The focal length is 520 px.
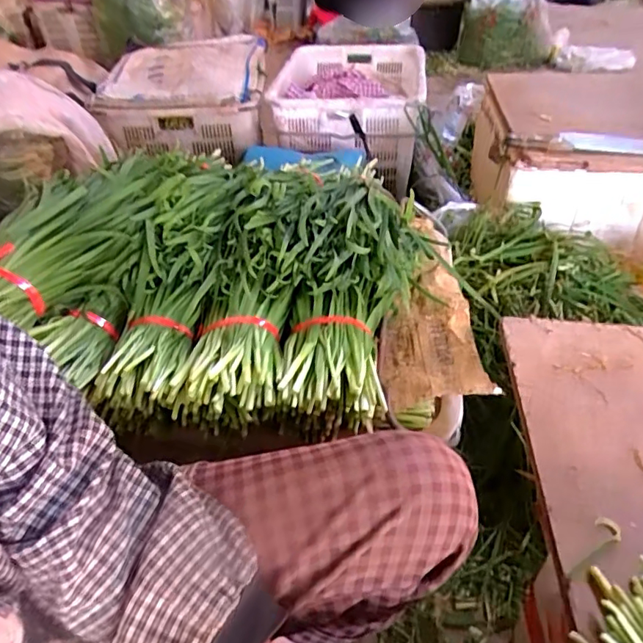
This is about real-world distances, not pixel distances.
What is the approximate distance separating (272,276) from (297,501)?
32.3cm

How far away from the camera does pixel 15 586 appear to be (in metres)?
0.307

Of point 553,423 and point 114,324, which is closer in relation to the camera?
point 553,423

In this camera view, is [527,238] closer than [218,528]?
No

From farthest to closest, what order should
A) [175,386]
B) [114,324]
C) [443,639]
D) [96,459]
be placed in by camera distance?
[443,639] → [114,324] → [175,386] → [96,459]

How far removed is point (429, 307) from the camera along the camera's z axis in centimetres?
65.3

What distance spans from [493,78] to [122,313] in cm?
130.9

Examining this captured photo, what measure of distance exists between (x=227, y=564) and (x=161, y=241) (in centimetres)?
44.0

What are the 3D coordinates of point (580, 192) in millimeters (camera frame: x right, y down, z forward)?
(500, -249, 1004)

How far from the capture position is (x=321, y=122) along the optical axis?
1.678m

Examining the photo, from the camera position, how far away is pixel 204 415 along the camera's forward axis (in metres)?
0.496

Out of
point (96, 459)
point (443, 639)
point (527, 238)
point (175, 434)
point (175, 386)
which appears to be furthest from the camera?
point (527, 238)

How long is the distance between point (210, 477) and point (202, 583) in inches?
3.70

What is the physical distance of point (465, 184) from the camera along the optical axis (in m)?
1.678

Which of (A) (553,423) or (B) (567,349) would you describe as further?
(B) (567,349)

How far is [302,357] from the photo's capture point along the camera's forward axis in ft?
1.669

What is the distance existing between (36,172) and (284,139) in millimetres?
798

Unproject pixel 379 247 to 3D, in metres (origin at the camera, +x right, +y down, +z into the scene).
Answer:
(0.068, -0.086, 0.604)

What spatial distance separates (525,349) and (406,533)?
337 mm

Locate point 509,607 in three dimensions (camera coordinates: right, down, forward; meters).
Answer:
(0.270, 0.412, 0.749)

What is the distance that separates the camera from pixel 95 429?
33.7 centimetres

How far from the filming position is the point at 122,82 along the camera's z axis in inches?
77.65

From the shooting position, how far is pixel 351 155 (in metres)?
1.376
